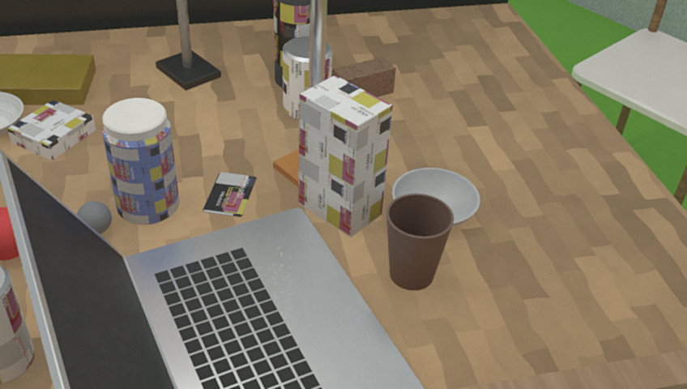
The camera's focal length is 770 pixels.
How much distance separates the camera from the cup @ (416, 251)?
The z-distance from the camera to the cup @ (416, 251) is 87.9 cm.

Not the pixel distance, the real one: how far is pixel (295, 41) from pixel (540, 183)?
The actual distance between pixel (295, 41) and pixel (540, 183) is close to 41.7 cm.

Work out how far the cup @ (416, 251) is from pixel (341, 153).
The vector from the cup @ (416, 251) to pixel (341, 153) has a length of 15.1 cm.

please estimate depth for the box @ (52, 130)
The range from the camera to the box @ (52, 130) is 110.4 cm.

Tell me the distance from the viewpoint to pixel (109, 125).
The range from the camera to pixel (109, 125) is 91.3 cm.

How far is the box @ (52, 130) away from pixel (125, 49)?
In the real scene, the box @ (52, 130) and pixel (125, 49) are separated by 28.7 cm, point to point.

